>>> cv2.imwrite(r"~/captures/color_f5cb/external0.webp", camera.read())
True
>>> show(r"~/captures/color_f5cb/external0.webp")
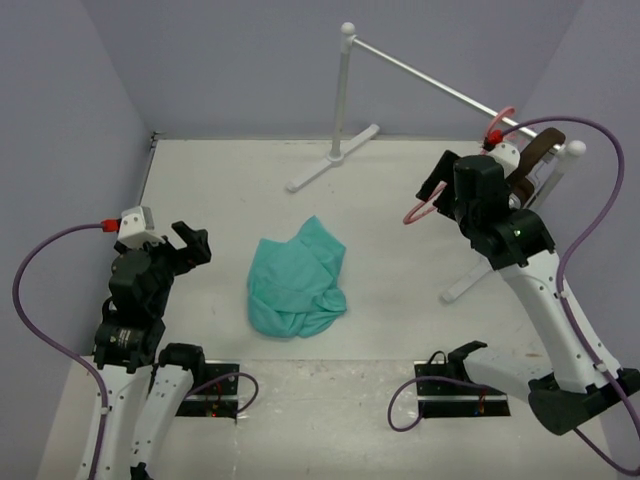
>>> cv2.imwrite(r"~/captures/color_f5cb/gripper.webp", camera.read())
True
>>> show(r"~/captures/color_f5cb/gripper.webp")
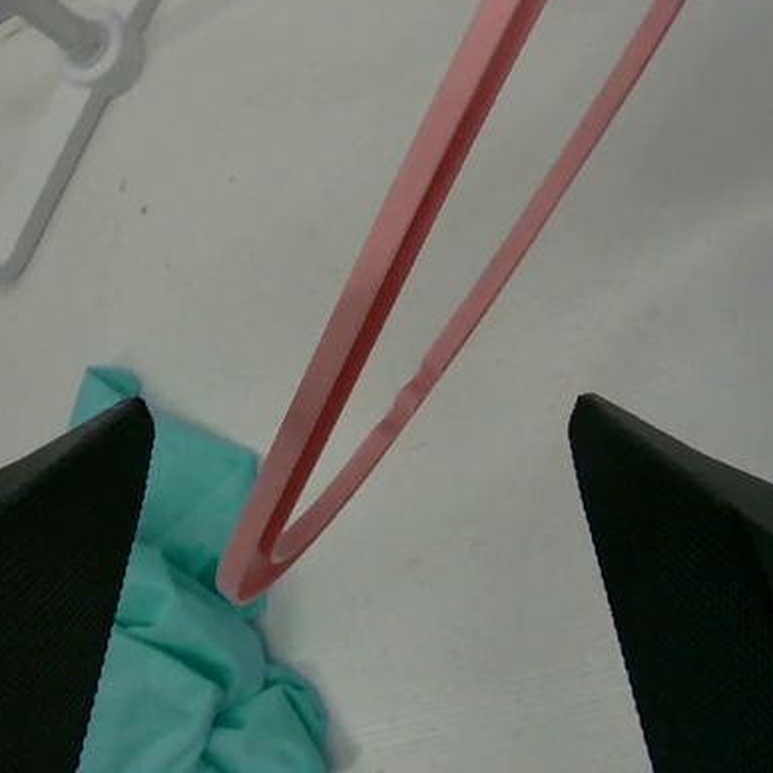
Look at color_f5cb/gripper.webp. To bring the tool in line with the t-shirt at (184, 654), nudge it left.
